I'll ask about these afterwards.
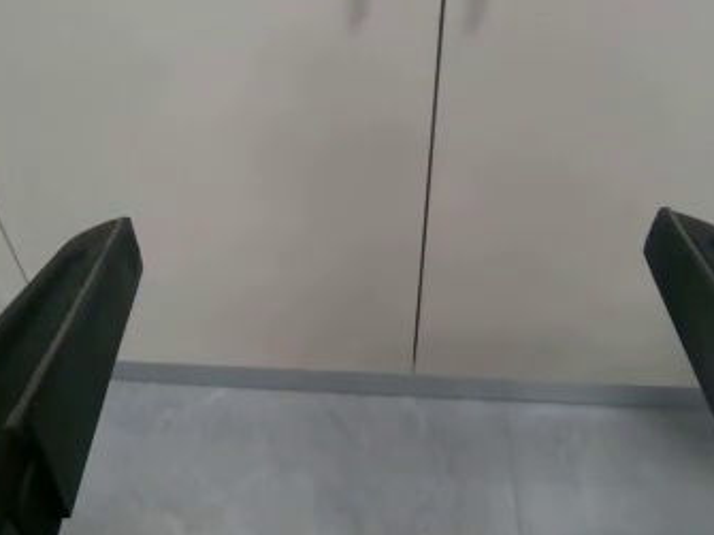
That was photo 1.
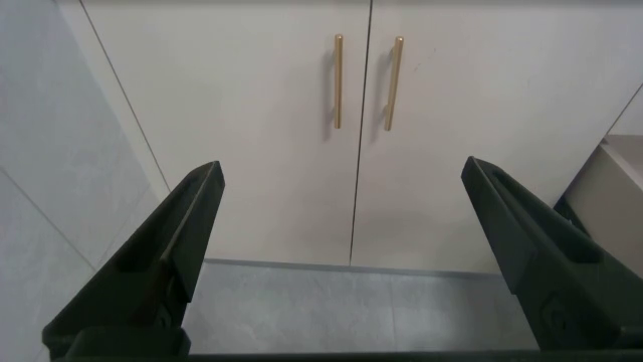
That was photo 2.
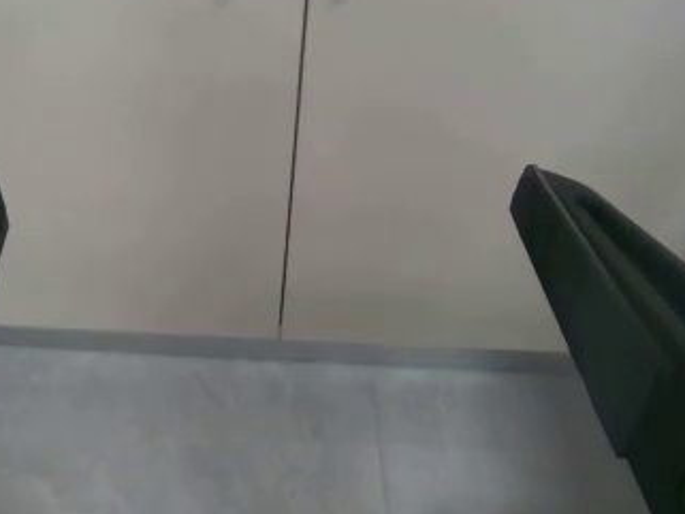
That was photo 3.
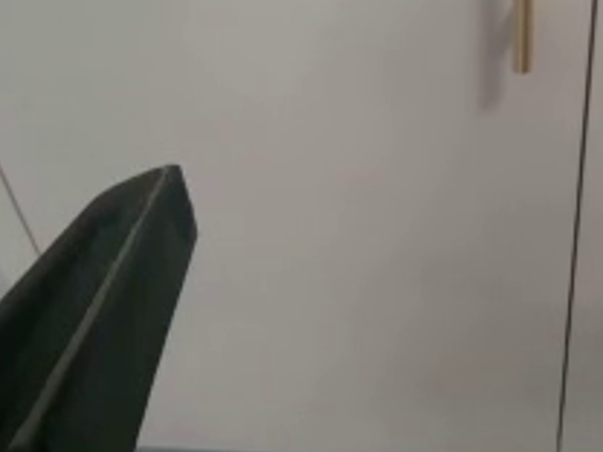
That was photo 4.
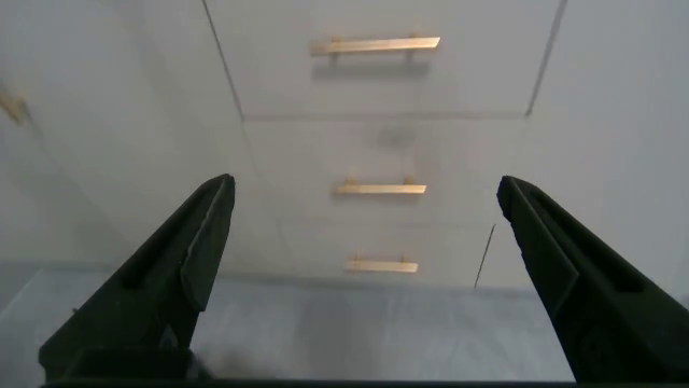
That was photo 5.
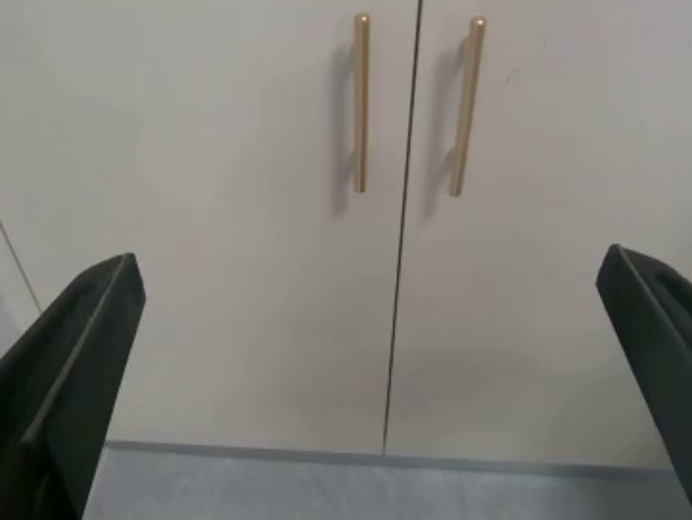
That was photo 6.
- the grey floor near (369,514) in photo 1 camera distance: 30 inches
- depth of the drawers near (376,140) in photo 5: 19 inches
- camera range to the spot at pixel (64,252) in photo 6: 24 inches
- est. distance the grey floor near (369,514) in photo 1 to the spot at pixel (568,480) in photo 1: 9 inches
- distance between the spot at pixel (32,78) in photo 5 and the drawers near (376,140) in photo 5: 19 inches
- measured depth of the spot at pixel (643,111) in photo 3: 23 inches
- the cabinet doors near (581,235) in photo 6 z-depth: 23 inches
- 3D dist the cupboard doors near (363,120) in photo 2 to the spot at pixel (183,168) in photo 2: 14 inches
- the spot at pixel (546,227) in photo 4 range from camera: 24 inches
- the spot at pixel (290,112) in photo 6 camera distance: 20 inches
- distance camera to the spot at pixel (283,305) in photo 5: 34 inches
